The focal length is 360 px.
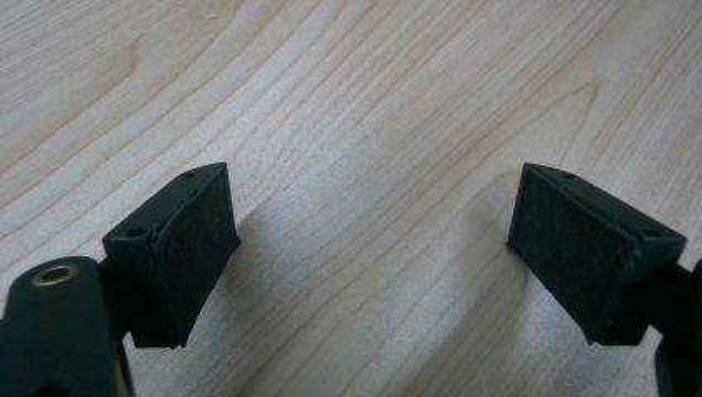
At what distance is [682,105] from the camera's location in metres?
0.126

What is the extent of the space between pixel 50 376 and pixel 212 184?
0.045m

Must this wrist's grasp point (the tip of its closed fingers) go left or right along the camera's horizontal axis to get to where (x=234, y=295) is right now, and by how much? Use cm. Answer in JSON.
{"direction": "left", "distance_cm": 3.7}

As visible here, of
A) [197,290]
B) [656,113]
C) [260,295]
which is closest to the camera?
[197,290]

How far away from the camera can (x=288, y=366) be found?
0.092 meters

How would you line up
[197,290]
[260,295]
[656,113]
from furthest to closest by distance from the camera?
[656,113] > [260,295] > [197,290]

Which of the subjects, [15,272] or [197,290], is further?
[15,272]

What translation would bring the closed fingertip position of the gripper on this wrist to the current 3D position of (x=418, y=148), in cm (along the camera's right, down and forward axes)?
(1.7, -1.2, 1.0)

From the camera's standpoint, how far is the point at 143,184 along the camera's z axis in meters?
0.112

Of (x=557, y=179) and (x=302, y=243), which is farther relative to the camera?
(x=302, y=243)

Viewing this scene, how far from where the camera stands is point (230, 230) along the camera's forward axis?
92 millimetres

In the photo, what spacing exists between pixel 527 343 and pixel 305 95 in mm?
102

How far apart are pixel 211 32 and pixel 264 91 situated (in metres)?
0.037

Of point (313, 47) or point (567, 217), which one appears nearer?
point (567, 217)

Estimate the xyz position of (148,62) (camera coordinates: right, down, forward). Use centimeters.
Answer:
(-7.5, -5.0, 13.1)

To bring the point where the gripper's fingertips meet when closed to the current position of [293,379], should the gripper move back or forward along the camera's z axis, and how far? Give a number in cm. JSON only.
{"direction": "back", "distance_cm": 1.7}

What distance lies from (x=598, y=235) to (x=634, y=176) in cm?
6.8

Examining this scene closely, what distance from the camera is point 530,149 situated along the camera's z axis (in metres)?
0.118

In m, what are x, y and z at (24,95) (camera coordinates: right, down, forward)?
(-0.114, -0.036, 0.125)

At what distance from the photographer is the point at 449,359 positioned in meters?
0.093

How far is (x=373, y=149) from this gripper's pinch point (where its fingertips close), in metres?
0.015

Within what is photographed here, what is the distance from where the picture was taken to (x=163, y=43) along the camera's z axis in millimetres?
135

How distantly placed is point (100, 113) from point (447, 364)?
0.136 meters

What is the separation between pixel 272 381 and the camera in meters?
0.091

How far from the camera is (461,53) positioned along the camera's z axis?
0.440ft

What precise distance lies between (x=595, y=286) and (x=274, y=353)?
7.5 cm

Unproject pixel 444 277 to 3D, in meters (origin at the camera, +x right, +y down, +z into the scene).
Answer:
(0.026, 0.022, 0.101)
